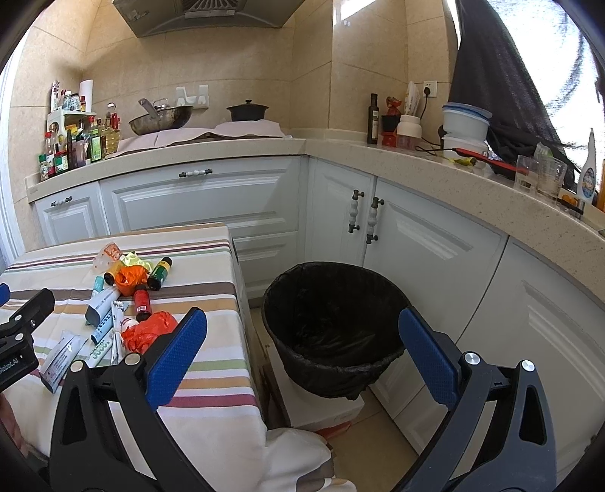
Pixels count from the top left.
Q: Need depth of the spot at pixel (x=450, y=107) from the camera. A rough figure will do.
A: 56 cm or so.
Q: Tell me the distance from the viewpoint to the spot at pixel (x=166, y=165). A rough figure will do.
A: I'd estimate 66 cm.
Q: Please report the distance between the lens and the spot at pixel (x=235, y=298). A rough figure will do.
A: The spot at pixel (x=235, y=298) sits about 29 cm away.
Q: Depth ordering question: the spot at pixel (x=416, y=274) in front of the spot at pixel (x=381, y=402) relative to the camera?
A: Yes
